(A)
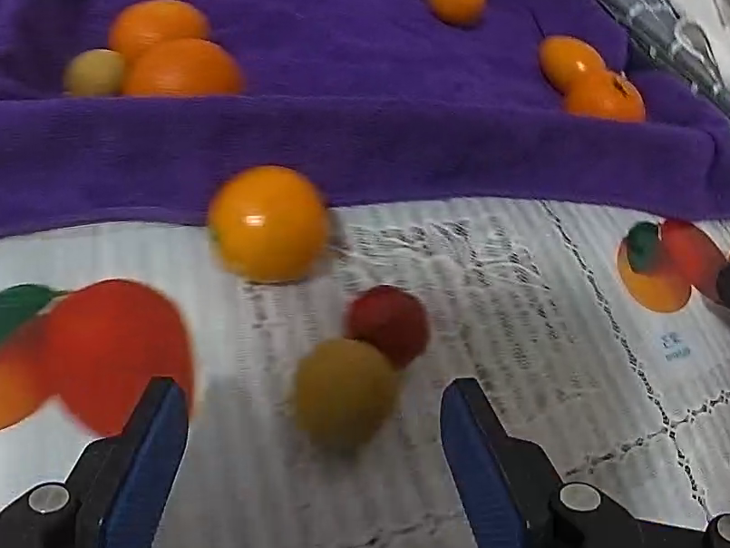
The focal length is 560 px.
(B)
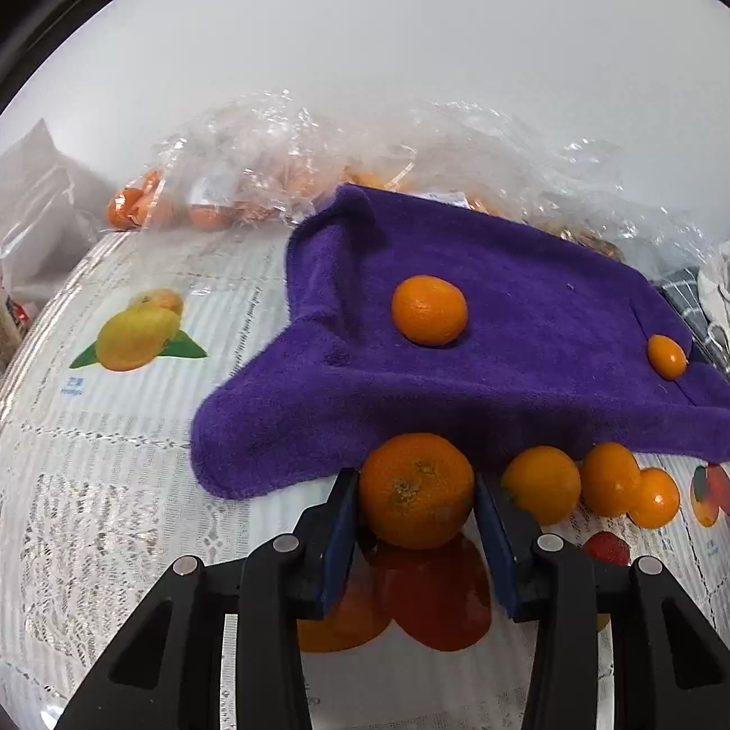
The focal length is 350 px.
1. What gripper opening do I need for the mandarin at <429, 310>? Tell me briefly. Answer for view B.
The estimated width of the mandarin at <429, 310> is 40 mm.
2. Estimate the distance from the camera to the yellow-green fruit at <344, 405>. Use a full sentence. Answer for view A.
The yellow-green fruit at <344, 405> is at a depth of 126 mm.
